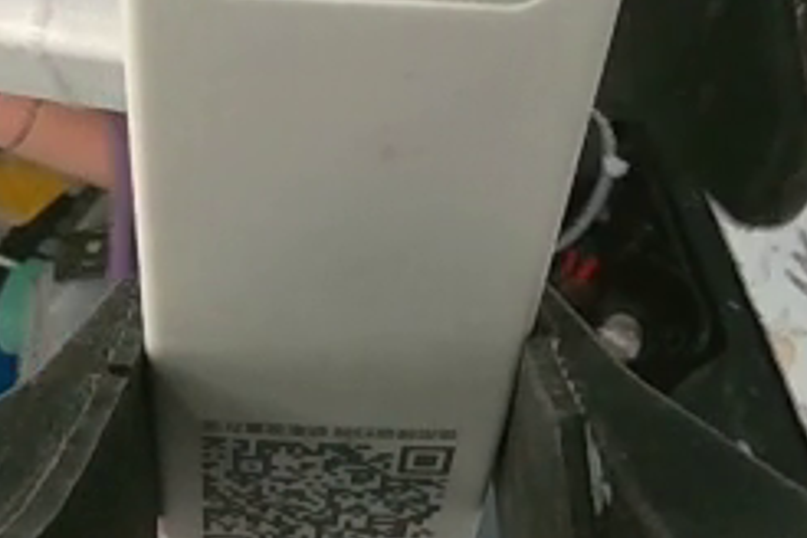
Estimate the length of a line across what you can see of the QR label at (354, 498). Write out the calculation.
Real span: about 2.5 cm
Edges: (205, 498), (444, 498)
Apparent span = 444 - 205 = 239 px
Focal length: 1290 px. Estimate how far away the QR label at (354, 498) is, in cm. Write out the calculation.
Depth = focal length * real span / apparent span = 1290 * 2.5 / 239 = 13.5 cm
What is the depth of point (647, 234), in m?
0.472
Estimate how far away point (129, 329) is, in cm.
12.1
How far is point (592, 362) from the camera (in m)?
0.113
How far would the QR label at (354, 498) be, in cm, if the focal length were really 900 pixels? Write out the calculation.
Depth = focal length * real span / apparent span = 900 * 2.5 / 239 = 9.4 cm
